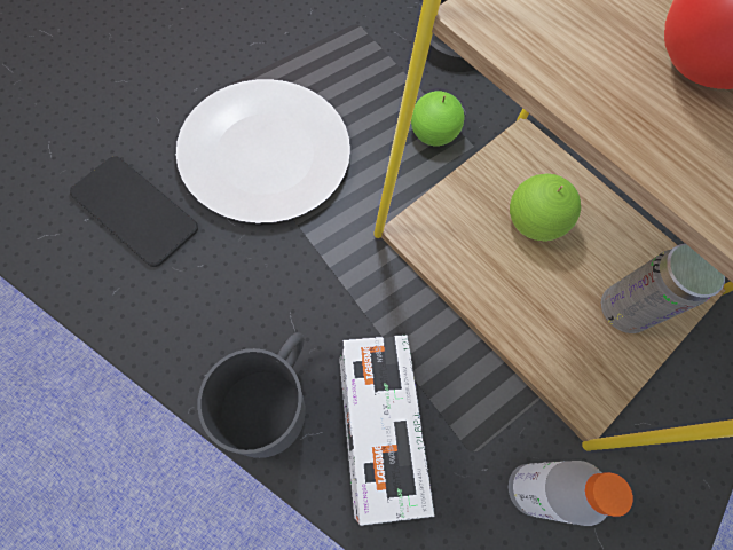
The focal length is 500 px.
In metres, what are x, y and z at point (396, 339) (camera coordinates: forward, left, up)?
(0.481, -0.029, -0.062)

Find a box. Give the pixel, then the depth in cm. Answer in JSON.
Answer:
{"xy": [384, 431], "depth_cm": 44.8}

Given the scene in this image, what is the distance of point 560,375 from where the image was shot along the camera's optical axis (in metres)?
0.558

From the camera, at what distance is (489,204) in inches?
24.99

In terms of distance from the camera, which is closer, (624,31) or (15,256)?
(624,31)

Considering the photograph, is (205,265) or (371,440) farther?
(205,265)

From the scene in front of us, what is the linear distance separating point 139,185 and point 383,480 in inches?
17.72

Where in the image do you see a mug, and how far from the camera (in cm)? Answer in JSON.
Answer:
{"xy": [254, 400], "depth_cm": 52.9}

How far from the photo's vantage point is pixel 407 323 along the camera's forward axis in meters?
0.579

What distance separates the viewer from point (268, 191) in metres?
0.624

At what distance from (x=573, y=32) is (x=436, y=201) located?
31.3 centimetres

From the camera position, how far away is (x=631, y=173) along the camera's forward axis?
28.8cm

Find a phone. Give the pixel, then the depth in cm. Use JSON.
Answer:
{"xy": [134, 211], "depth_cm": 59.5}

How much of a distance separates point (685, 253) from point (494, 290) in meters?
0.192

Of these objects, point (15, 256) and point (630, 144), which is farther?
point (15, 256)

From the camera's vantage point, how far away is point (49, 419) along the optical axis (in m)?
1.071

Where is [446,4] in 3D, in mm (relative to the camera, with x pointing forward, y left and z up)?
(328, -52, 178)

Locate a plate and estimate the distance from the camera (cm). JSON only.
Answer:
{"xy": [262, 150], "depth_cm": 64.7}

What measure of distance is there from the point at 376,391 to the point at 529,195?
286mm

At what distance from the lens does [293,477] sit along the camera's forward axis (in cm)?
50.7

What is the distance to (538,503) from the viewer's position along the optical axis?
452mm
